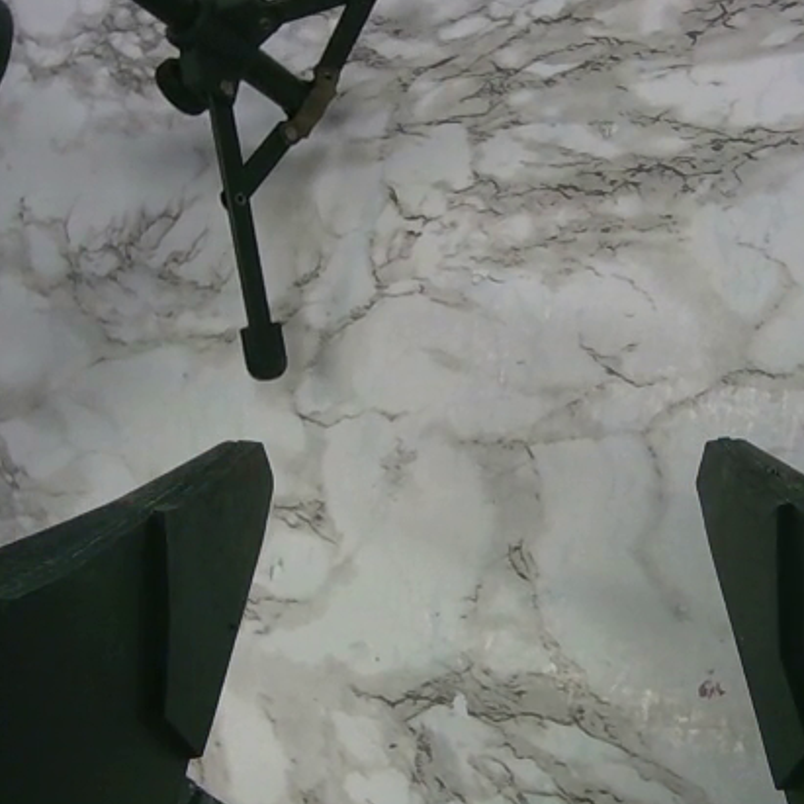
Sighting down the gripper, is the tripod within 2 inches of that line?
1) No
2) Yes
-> 1)
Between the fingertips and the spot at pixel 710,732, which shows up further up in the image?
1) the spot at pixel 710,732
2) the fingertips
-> 2)
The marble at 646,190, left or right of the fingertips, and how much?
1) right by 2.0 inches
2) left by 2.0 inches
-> 1)
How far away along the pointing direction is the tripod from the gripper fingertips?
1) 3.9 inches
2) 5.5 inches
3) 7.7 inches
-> 3)
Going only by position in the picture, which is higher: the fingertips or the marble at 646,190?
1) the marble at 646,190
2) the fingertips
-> 1)
